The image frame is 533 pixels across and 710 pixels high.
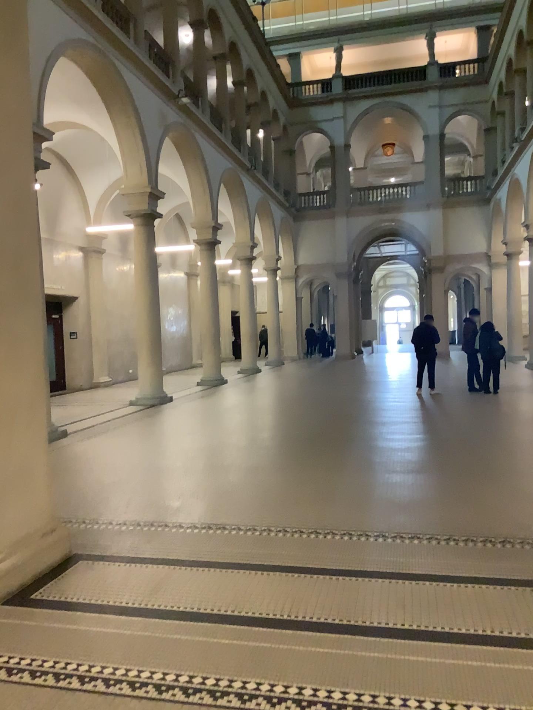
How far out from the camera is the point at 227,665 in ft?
8.88

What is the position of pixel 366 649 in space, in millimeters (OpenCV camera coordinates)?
(480, 1434, 2793)

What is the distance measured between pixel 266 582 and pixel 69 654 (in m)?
1.22

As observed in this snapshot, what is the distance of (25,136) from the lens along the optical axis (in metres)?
4.02

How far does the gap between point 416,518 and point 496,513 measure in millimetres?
616

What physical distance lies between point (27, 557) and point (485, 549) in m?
3.00

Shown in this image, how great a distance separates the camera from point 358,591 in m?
3.43

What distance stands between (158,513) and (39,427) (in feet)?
4.32

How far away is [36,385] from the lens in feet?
13.1

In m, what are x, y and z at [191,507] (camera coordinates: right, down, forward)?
(-0.61, 1.34, 4.90)

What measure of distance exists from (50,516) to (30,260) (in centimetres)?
179

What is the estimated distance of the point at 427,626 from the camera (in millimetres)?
2990

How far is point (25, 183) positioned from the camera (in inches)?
157

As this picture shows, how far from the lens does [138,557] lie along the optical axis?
13.2ft

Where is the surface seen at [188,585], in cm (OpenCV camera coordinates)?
(-47, 145, 359)

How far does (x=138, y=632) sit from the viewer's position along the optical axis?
302 centimetres

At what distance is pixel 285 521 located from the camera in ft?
15.0
